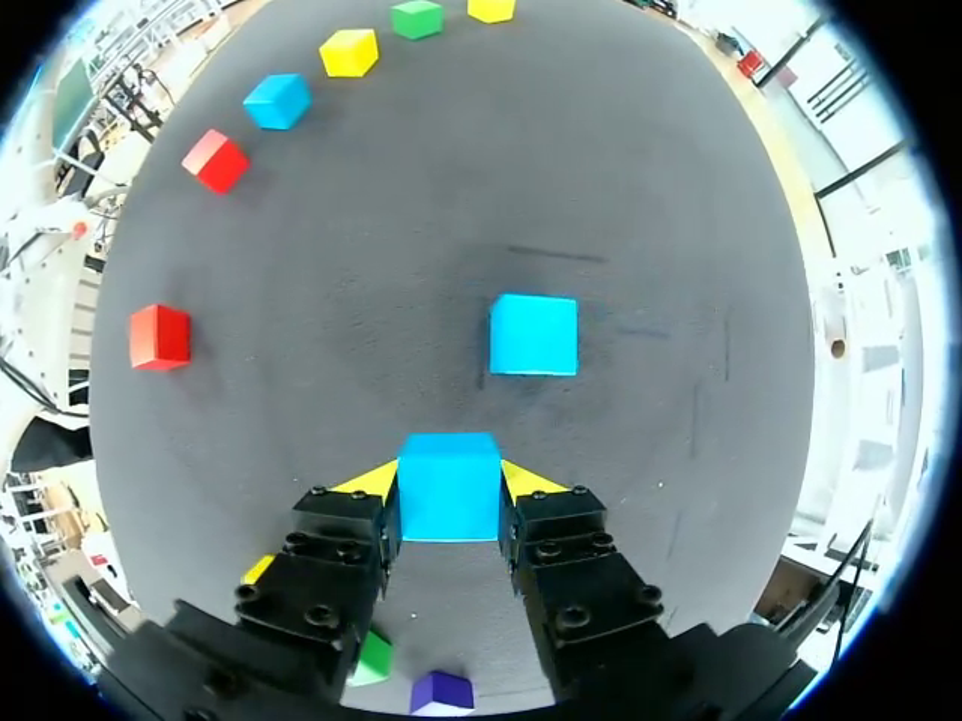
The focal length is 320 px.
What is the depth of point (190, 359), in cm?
13.6
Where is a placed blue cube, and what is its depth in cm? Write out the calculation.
Position in the image: (532, 334)
Edge pixels: (534, 295), (534, 374)
Apparent span = 374 - 295 = 79 px
Real span ≈ 3.0 cm
Distance = focal length · real span / apparent span = 320 · 3.0 / 79 = 12.2 cm
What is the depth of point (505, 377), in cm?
14.3
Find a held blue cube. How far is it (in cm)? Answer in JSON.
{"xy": [448, 503], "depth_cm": 8.3}
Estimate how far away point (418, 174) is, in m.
0.15
